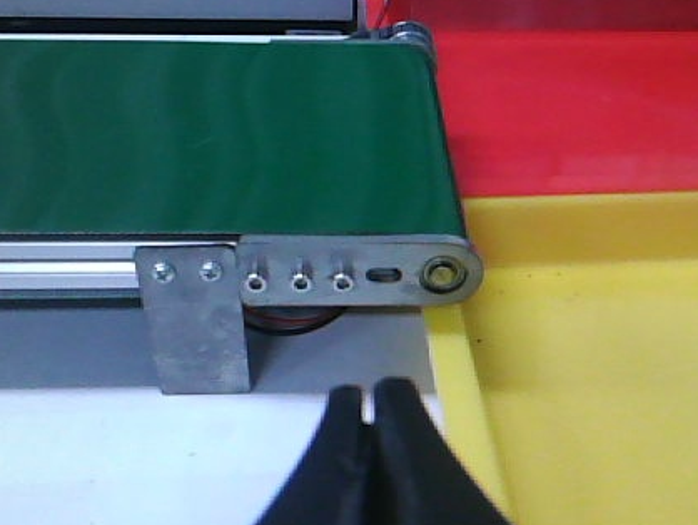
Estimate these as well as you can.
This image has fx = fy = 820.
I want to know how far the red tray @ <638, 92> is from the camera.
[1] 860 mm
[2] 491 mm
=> 2
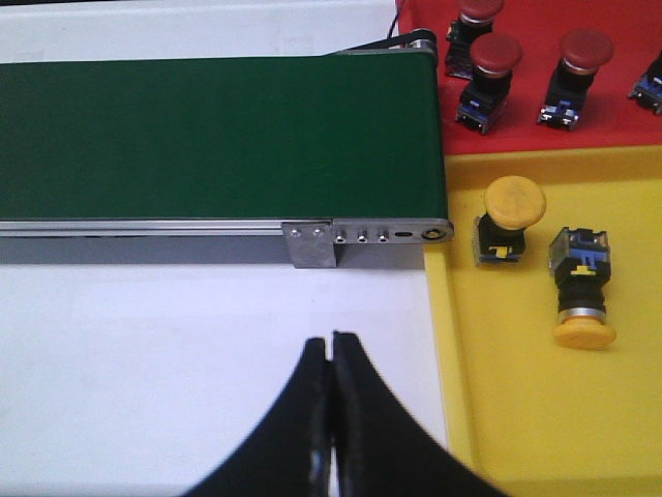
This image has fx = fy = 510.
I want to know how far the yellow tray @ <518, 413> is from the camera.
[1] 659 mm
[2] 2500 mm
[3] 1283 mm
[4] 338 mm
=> 4
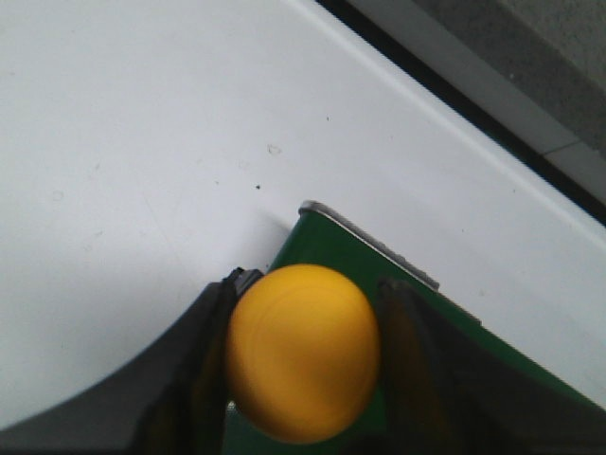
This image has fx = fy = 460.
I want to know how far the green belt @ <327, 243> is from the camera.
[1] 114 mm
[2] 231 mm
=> 2
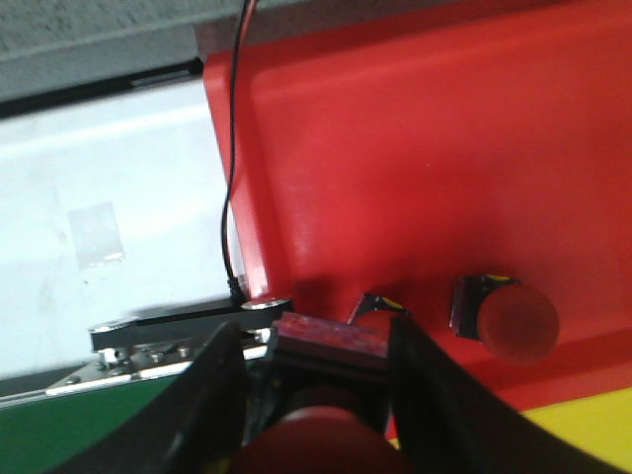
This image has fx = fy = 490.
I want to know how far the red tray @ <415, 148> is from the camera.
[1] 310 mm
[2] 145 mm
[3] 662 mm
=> 1
